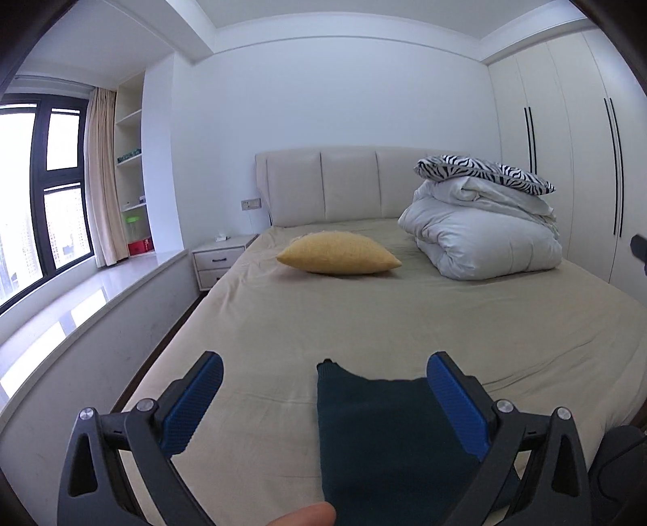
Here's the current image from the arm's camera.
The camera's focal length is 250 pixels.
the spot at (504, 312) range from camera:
0.532 metres
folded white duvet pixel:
(481, 239)
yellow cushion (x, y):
(340, 253)
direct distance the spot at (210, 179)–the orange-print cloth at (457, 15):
Not in the image
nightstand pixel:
(218, 259)
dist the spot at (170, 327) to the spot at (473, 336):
1.722 metres
